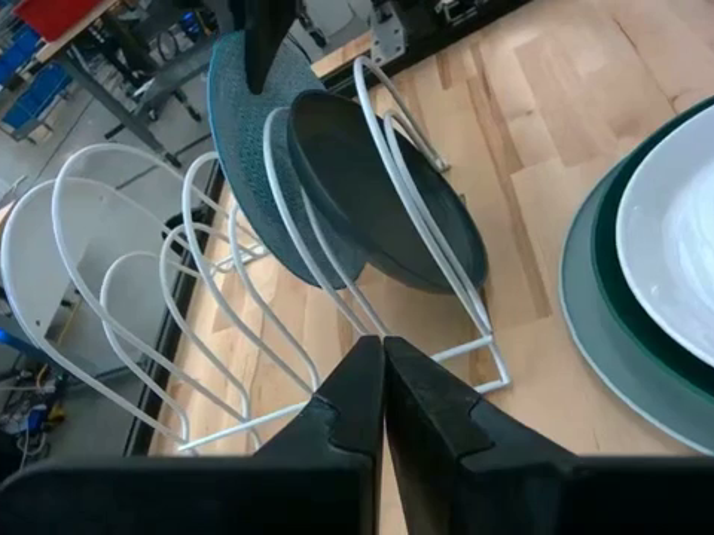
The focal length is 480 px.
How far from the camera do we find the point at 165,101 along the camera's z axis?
11.842 feet

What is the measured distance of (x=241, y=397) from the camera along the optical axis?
444mm

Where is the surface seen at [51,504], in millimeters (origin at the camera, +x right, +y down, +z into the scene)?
(-22, 17, 34)

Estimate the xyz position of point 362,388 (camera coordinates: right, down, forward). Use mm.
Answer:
(1, 19, 76)

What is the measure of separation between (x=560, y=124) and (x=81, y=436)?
2253mm

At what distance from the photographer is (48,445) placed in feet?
6.874

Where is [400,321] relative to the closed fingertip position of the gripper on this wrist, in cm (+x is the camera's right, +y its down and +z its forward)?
(3.1, 2.6, 30.0)

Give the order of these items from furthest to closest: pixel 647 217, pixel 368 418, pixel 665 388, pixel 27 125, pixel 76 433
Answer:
pixel 27 125
pixel 76 433
pixel 647 217
pixel 665 388
pixel 368 418

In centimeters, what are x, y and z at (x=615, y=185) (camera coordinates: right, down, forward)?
(17.5, -5.6, 33.2)

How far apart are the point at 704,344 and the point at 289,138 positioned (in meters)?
0.266

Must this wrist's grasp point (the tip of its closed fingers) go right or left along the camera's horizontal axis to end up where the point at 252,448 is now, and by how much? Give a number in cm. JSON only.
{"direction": "left", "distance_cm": 9.7}

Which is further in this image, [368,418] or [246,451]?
[246,451]

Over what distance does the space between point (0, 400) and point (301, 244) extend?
9.618ft

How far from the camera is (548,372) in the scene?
1.053ft

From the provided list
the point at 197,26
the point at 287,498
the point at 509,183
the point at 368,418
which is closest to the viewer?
the point at 287,498

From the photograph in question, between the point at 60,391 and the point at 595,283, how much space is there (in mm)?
2536

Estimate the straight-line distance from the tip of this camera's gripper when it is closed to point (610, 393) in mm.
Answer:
242

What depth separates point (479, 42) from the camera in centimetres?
60.4

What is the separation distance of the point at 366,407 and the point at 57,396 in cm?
264.0

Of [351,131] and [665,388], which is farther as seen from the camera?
[351,131]

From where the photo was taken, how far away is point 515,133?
0.475 meters

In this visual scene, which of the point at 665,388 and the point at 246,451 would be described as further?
the point at 246,451

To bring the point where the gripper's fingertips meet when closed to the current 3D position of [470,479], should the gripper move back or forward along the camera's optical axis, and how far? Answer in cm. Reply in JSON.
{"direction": "back", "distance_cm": 5.4}

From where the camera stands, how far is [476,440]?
62 mm

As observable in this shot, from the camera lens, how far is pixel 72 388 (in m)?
2.263

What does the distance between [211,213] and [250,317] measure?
9.51 inches

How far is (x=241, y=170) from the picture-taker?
0.318m
